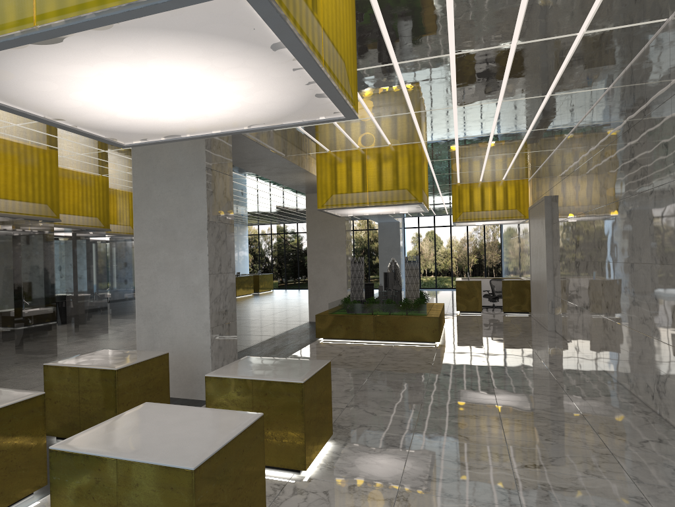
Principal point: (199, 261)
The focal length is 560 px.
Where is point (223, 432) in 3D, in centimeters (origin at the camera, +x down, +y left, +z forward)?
(143, -18, 473)

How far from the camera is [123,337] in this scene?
784 inches

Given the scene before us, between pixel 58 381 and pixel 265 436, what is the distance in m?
3.16

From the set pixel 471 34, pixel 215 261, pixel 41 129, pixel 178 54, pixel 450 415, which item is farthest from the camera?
pixel 41 129

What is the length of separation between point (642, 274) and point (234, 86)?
8.73m

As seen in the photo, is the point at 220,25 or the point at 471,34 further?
the point at 471,34

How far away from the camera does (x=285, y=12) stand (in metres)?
3.65

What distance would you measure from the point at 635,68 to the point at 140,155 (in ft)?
29.1

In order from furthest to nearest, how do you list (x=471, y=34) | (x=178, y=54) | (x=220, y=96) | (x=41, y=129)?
(x=41, y=129) > (x=471, y=34) > (x=220, y=96) > (x=178, y=54)

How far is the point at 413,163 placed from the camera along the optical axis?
16365 millimetres

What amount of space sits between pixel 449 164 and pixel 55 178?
13846 millimetres

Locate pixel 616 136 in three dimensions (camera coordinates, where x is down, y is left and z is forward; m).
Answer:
(-2.44, -8.10, 10.97)

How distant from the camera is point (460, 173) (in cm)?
2260

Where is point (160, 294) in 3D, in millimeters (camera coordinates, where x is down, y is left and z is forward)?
(622, 787, 10954)

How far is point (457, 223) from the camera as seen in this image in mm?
26563

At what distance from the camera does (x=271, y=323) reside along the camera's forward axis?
76.0ft

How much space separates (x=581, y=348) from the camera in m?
14.8

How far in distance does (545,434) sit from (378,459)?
282 centimetres

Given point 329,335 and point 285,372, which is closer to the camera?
point 285,372

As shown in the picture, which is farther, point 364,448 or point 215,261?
point 215,261

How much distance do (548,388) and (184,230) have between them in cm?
764

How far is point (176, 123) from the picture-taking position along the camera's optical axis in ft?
20.7

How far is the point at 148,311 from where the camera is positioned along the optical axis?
11.1 meters
